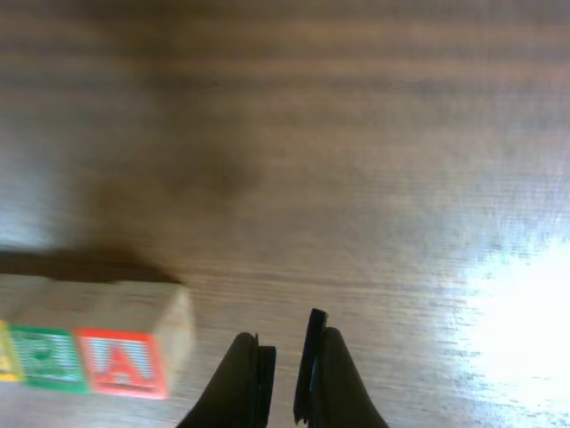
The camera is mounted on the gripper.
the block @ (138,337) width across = 4 centimetres
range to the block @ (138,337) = 13 centimetres
